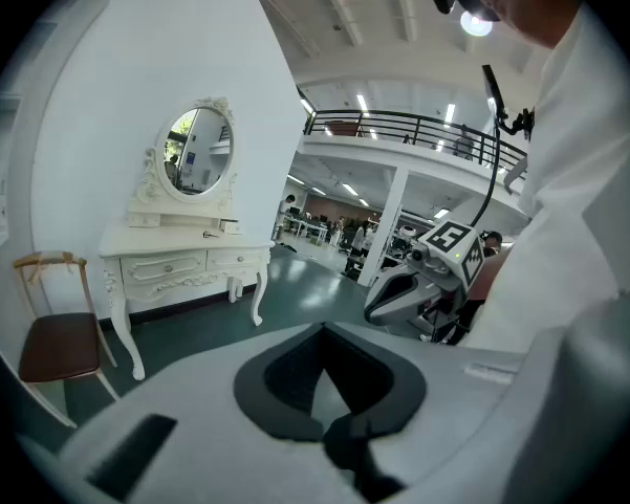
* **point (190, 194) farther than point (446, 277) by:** 73.3 cm.
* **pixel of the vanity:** (181, 264)
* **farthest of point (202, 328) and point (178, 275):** Point (202, 328).
